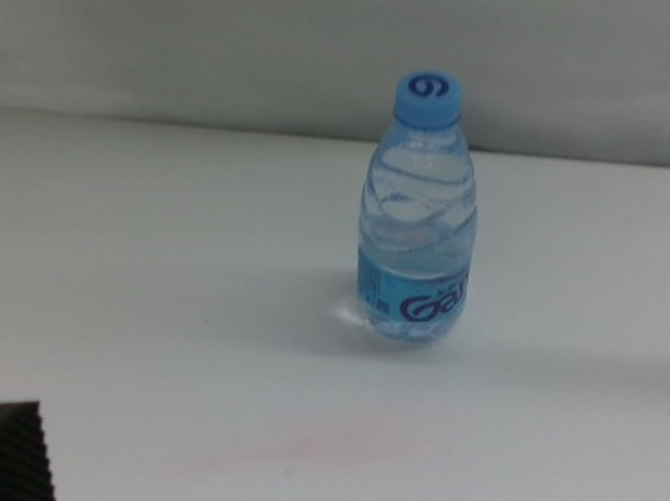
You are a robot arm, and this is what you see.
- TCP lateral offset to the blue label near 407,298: right by 18mm
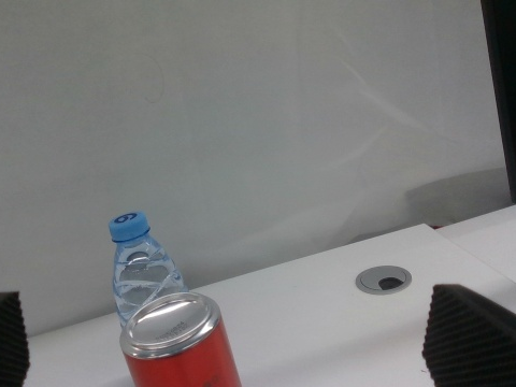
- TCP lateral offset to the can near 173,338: left by 29mm
